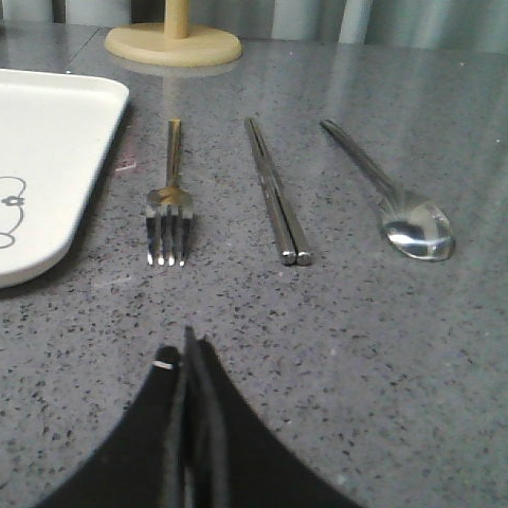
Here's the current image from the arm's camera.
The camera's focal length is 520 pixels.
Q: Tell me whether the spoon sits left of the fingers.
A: No
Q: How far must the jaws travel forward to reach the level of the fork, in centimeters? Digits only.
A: 15
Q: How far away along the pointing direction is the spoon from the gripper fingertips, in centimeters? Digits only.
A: 16
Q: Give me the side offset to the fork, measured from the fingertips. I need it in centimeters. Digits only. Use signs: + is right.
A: -1
